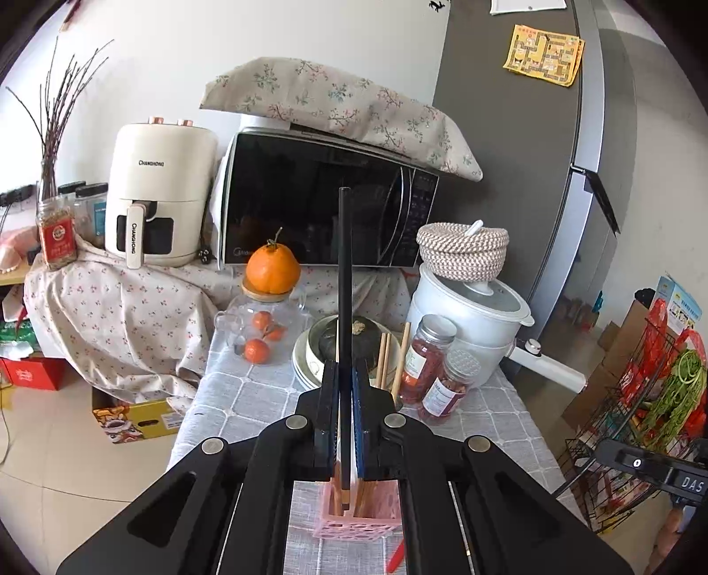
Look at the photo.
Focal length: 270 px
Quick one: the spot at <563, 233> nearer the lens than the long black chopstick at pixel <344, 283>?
No
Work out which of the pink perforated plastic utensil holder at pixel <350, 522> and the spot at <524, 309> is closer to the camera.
The pink perforated plastic utensil holder at pixel <350, 522>
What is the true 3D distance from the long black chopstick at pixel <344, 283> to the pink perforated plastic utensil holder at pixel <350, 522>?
Approx. 18.9cm
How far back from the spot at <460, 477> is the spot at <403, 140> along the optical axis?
Approx. 40.7cm
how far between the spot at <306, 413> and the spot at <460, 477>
Approx. 5.3cm
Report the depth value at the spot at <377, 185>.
Approx. 52.8cm
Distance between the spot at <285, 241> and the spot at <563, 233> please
Approx. 62.0cm
